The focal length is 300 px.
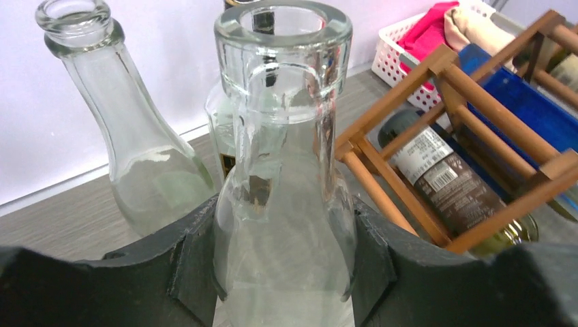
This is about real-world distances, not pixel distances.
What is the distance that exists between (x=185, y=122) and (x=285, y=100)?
0.420 metres

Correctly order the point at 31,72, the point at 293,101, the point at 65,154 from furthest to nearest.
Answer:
1. the point at 65,154
2. the point at 31,72
3. the point at 293,101

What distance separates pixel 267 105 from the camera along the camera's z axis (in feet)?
0.271

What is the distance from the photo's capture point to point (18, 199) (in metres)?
0.394

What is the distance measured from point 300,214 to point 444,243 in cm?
18.0

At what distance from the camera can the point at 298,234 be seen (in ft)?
0.325

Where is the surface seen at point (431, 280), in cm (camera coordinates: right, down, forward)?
(2.5, 2.0, 5.1)

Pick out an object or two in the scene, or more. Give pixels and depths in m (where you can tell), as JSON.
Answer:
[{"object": "rack", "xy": [409, 89], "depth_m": 0.240}, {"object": "upright clear glass bottle", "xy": [286, 157]}]

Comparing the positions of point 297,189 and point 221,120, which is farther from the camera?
point 221,120

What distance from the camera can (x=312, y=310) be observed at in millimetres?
105

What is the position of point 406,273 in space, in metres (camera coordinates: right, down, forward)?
(0.025, 0.023, 0.061)

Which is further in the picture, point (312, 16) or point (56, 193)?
point (56, 193)

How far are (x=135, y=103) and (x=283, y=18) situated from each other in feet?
0.375

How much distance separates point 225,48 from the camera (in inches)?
2.99

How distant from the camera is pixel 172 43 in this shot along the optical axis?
36.1 cm

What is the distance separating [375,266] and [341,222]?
1.01 inches

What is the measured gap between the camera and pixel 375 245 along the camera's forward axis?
0.083 metres

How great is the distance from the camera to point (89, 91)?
14.9 cm
